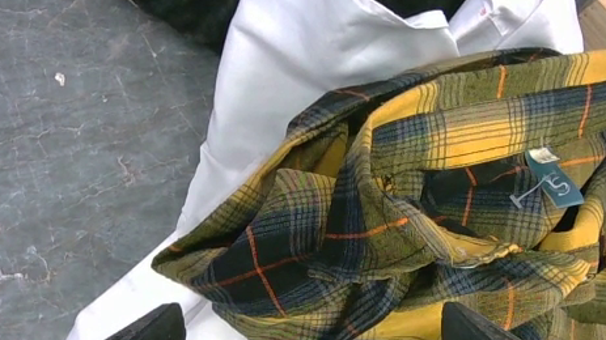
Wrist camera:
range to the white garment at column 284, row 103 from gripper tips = 0.23 m
